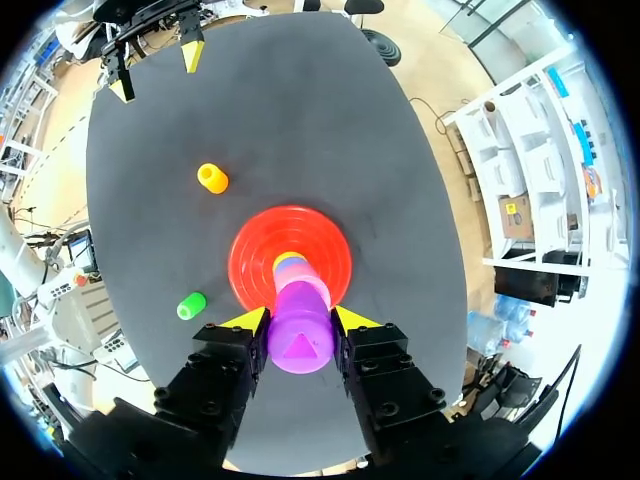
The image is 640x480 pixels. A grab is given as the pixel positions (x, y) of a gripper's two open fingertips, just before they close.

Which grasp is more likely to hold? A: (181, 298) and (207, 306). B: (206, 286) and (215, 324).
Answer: A

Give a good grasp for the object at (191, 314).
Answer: [[184, 291], [204, 317]]

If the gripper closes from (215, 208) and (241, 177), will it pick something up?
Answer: No

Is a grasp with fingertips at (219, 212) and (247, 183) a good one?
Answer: No

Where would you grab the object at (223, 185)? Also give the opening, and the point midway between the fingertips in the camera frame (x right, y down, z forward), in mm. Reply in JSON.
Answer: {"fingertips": [[204, 195], [227, 166]], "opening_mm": 49, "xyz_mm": [-124, -71, 259]}

